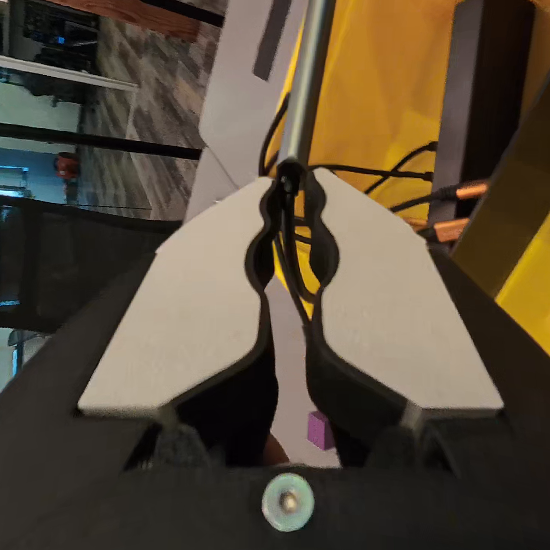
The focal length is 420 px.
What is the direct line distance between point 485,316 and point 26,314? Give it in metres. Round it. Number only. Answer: 1.3
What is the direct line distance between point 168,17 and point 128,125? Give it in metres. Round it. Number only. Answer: 2.0
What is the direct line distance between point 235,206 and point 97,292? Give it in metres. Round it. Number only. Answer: 1.2
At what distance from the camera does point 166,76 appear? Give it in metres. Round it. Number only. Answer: 3.1
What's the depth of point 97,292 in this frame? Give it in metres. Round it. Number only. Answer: 1.2
